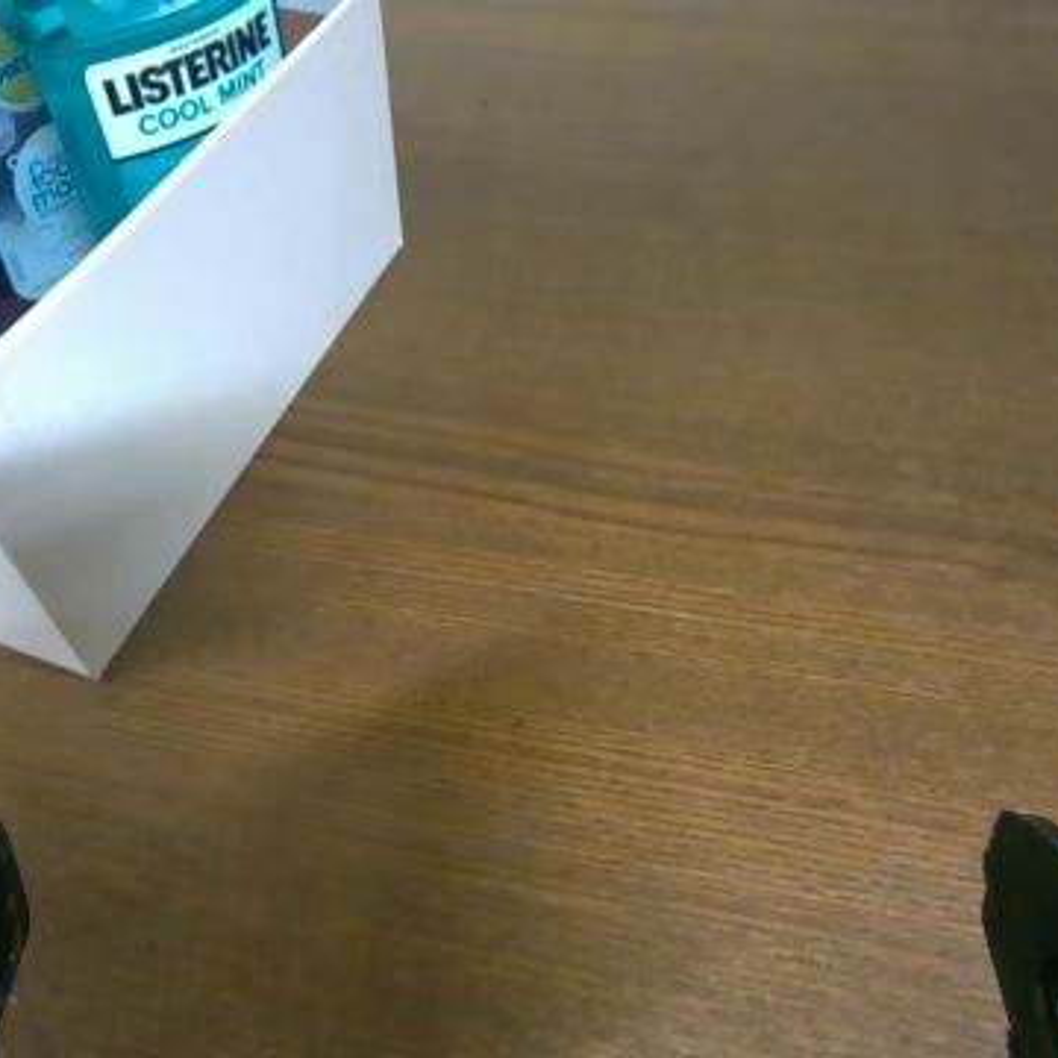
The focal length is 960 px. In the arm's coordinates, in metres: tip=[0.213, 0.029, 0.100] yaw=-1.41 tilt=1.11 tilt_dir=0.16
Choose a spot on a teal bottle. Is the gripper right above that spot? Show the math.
Teal bottle: pixel (145, 63)
Where the gripper would land: below the image
Error right in the image: about -0.083 m
Error up in the image: about 0.202 m
Image right, in the arm's axes = (cos(yaw), sin(yaw)) = (cos(-1.41), sin(-1.41)) = (0.160, -0.987)
Image up, in the arm's axes = (-sin(yaw), cos(yaw)) = (0.987, 0.160)
Move = error right * image right + error up * image up = -0.083 * (0.160, -0.987) + 0.202 * (0.987, 0.160) = (0.186, 0.114) m
Goal = tip + move = (0.213, 0.029) + (0.186, 0.114) = (0.399, 0.143) m
Length of the move = sqrt(0.186^2 + 0.114^2) = 0.218 m
Lined up (within 0.02 m)? 0.218 >= 0.02, so no
